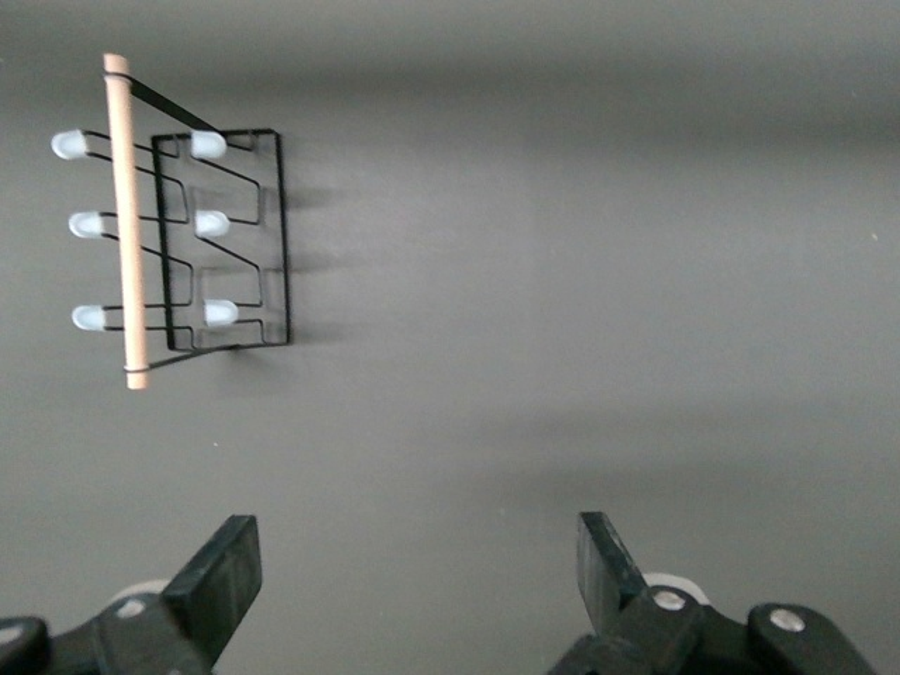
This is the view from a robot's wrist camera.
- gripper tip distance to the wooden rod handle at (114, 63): 434 mm
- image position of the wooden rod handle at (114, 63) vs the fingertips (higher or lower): higher
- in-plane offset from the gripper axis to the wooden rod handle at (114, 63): left 243 mm / up 248 mm
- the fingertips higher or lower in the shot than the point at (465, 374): lower
